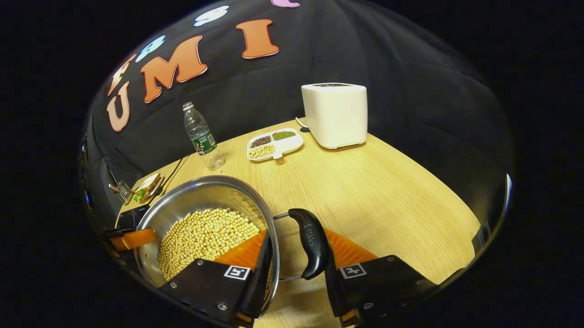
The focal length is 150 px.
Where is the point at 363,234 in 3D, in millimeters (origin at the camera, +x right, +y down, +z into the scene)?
(93, 100, 157)

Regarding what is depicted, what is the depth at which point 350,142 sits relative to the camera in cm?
30.9

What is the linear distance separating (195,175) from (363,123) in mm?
484

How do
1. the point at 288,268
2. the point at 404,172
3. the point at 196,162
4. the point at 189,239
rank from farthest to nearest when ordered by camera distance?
the point at 196,162 → the point at 404,172 → the point at 189,239 → the point at 288,268

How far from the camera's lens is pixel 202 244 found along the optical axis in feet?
0.538

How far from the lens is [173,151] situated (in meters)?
0.555

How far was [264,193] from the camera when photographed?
267 millimetres

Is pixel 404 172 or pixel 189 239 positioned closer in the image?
pixel 189 239

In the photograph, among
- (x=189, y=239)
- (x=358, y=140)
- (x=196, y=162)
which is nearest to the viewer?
(x=189, y=239)

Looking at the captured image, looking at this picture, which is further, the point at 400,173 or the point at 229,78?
the point at 229,78

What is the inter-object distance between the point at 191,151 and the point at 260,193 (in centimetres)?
57.2

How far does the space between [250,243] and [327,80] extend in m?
0.752

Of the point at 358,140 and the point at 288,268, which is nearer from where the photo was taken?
the point at 288,268

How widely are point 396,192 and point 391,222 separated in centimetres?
6.5

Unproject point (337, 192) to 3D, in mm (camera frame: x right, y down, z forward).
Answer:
(73, 48, 230)

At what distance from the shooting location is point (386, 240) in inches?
5.40

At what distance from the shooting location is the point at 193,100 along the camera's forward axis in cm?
46.3

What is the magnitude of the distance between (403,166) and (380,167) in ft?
0.174

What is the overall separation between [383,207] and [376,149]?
0.181 m

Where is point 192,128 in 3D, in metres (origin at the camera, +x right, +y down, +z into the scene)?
(-0.260, -0.114, 0.298)

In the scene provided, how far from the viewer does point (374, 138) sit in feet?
1.139

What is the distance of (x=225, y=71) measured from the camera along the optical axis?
0.436 m

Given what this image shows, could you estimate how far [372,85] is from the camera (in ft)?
1.813
